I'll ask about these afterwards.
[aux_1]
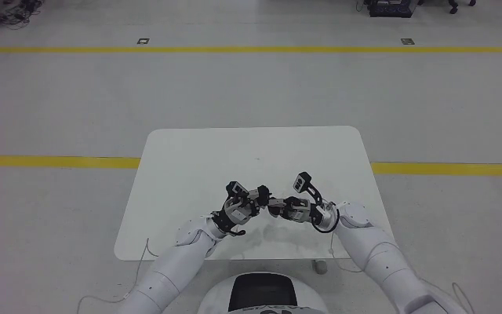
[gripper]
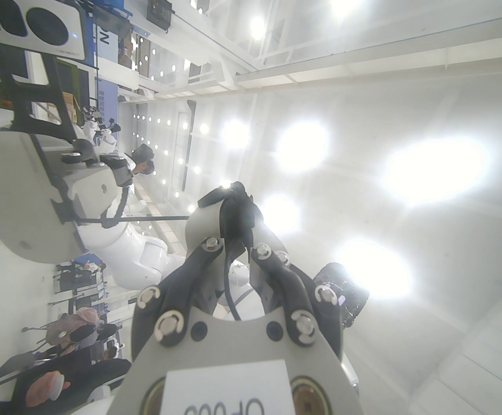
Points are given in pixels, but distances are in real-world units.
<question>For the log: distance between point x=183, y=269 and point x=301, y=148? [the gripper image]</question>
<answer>Roughly 4.47 m</answer>
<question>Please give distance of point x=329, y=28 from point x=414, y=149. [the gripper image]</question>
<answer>Roughly 2.88 m</answer>
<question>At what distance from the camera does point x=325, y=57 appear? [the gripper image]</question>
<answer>Roughly 3.47 m</answer>
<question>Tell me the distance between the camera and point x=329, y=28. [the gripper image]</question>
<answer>Roughly 3.48 m</answer>
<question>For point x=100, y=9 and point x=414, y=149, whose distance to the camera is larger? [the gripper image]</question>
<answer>Point x=100, y=9</answer>
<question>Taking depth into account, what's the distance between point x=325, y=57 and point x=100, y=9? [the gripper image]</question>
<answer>Roughly 5.09 m</answer>
